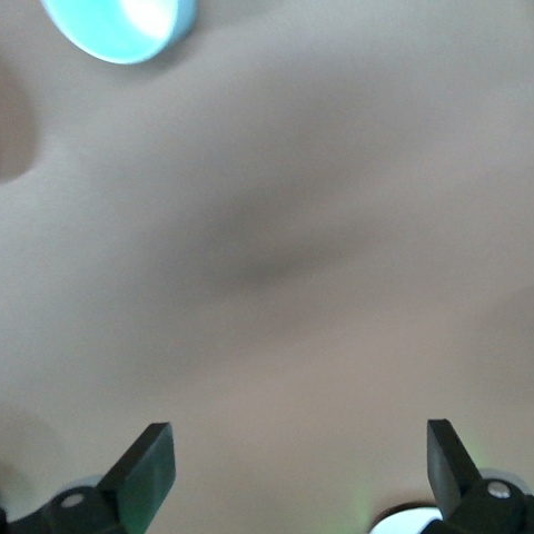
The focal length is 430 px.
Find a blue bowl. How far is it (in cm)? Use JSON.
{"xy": [124, 32], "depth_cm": 30.4}
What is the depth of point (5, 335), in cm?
45.7
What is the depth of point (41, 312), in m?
0.441
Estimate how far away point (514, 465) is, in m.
0.564
